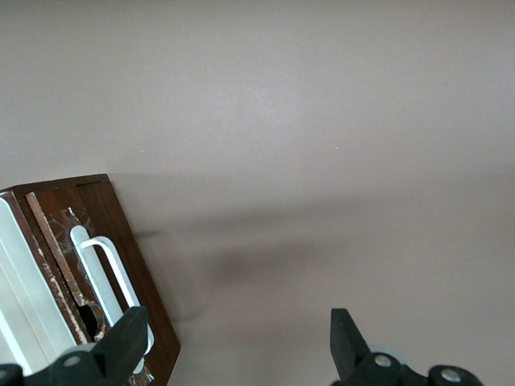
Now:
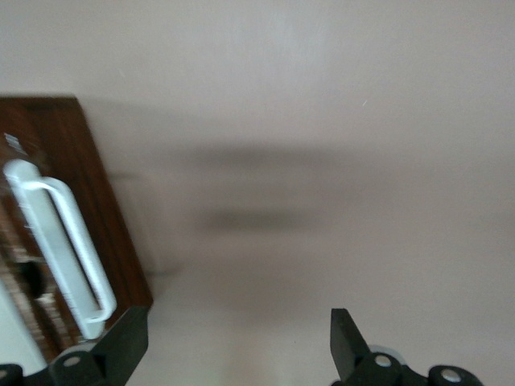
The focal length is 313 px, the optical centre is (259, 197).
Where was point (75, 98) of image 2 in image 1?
[105, 175]
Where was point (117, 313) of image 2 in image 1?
[153, 354]
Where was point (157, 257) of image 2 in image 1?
[180, 303]
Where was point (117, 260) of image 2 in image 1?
[148, 307]
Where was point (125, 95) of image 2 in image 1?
[146, 167]
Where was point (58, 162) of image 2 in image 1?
[99, 226]
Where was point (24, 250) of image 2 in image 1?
[82, 295]
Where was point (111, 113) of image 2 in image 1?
[135, 184]
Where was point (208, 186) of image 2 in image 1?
[219, 233]
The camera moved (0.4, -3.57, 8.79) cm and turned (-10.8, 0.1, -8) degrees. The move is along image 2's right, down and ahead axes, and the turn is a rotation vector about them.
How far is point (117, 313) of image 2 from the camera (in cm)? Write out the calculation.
In image 1: (153, 354)
Lens distortion: small
With the camera's turn undone = (153, 354) rotated by (10.8, -0.1, 8) degrees = (144, 271)
Parallax in y = 271 - 313 = -42 px
Pixels from centre = 271 - 197 = 74 px
Depth = (focal length * move down - pixels from centre * move ahead) / parallax = (313 * (-3.57) - 74 * 8.79) / (-42) = (-1117.41 - 650.46) / (-42) = -1767.87 / (-42) = 42.1 cm
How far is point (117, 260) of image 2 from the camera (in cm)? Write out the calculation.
In image 1: (148, 307)
Lens distortion: small
With the camera's turn undone = (148, 307) rotated by (10.8, -0.1, 8) degrees = (142, 229)
Parallax in y = 229 - 260 = -31 px
Pixels from centre = 229 - 197 = 32 px
Depth = (focal length * move down - pixels from centre * move ahead) / parallax = (313 * (-3.57) - 32 * 8.79) / (-31) = (-1117.41 - 281.28) / (-31) = -1398.69 / (-31) = 45.1 cm
